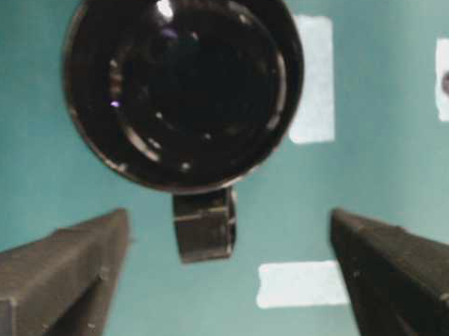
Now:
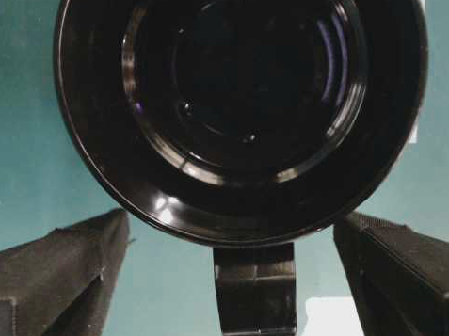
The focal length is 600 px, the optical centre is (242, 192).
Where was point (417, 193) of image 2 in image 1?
[340, 178]
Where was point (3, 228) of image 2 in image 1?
[23, 220]
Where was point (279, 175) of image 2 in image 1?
[228, 160]
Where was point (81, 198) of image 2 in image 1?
[83, 193]
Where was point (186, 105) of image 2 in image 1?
[160, 115]
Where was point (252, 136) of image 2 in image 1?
[210, 136]
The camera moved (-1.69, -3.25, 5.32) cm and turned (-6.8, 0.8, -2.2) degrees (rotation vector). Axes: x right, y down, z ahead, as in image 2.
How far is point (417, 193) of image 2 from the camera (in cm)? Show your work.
Same point in image 1: (340, 178)
Lens distortion: small
Without the rotation = (340, 178) rotated by (6.8, -0.8, 2.2) degrees = (334, 110)
Parallax in x = 334 - 417 = -83 px
Pixels from centre = 334 - 242 = 92 px
Depth = (focal length * move right - pixels from centre * move ahead) / parallax = (600 * (-1.69) - 92 * 5.32) / (-83) = (-1014 - 489.44) / (-83) = -1503.44 / (-83) = 18.1 cm
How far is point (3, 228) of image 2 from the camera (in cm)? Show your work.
Same point in image 1: (23, 220)
Lens distortion: small
Without the rotation = (23, 220) rotated by (6.8, -0.8, 2.2) degrees = (13, 140)
Parallax in y = 140 - 228 = -88 px
Pixels from centre = 140 - 192 = -52 px
Depth = (focal length * move down - pixels from centre * move ahead) / parallax = (600 * (-3.25) - (-52) * 5.32) / (-88) = (-1950 - (-276.64)) / (-88) = -1673.36 / (-88) = 19.0 cm
